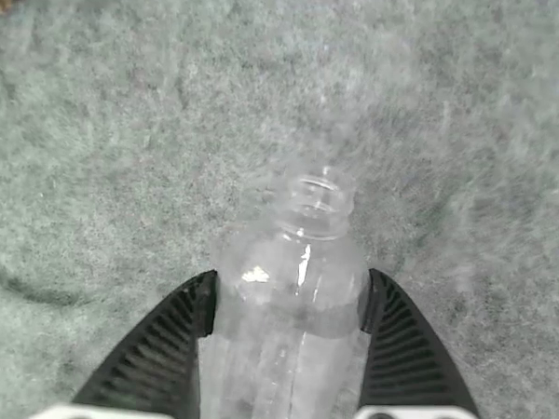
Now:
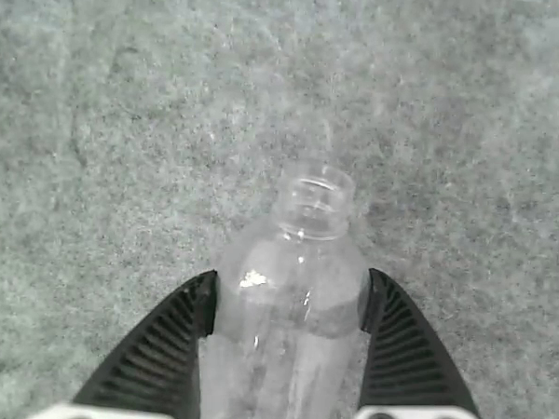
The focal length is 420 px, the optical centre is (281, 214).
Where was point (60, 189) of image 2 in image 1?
[156, 127]
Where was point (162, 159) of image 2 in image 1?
[266, 114]
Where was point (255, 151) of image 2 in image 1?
[365, 122]
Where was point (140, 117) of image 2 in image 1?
[251, 65]
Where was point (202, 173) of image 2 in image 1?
[305, 136]
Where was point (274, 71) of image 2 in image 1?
[402, 39]
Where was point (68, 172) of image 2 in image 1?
[167, 111]
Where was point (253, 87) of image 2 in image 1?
[376, 53]
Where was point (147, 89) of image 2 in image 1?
[264, 36]
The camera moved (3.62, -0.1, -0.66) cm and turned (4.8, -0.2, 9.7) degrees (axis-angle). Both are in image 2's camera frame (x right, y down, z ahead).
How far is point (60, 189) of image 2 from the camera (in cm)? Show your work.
In image 1: (156, 127)
Lens distortion: small
Without the rotation = (156, 127) rotated by (-4.8, 0.2, -9.7) degrees = (149, 185)
Parallax in x = 149 - 60 = 89 px
Pixels from centre = 149 - 281 = -132 px
Depth = (focal length × move right - pixels from centre × move ahead) / parallax = (420 × 3.62 - (-132) × (-0.66)) / 89 = (1520.4 - 87.12) / 89 = 1433.28 / 89 = 16.1 cm
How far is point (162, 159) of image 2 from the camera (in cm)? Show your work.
In image 1: (266, 114)
Lens distortion: small
Without the rotation = (266, 114) rotated by (-4.8, 0.2, -9.7) degrees = (254, 154)
Parallax in x = 254 - 162 = 92 px
Pixels from centre = 254 - 281 = -27 px
Depth = (focal length × move right - pixels from centre × move ahead) / parallax = (420 × 3.62 - (-27) × (-0.66)) / 92 = (1520.4 - 17.82) / 92 = 1502.58 / 92 = 16.3 cm
